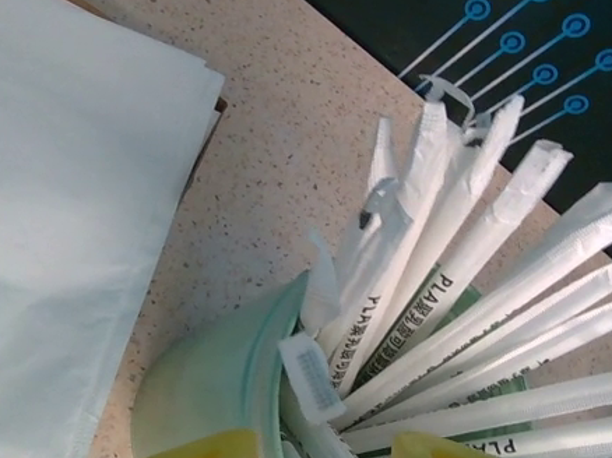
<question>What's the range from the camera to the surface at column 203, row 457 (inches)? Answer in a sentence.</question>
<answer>The distance between the lens and the surface at column 203, row 457 is 3.0 in.</answer>
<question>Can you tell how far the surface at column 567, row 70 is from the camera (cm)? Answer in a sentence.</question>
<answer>From the lens, the surface at column 567, row 70 is about 40.1 cm away.</answer>
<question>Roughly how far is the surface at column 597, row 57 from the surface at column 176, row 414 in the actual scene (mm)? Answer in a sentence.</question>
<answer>The surface at column 597, row 57 and the surface at column 176, row 414 sit about 367 mm from each other.</answer>
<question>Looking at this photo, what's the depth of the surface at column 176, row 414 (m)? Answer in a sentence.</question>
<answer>The camera is separated from the surface at column 176, row 414 by 0.215 m.</answer>
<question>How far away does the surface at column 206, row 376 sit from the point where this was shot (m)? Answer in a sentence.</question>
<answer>In this image, the depth of the surface at column 206, row 376 is roughly 0.199 m.</answer>
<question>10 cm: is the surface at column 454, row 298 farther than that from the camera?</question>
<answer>yes</answer>
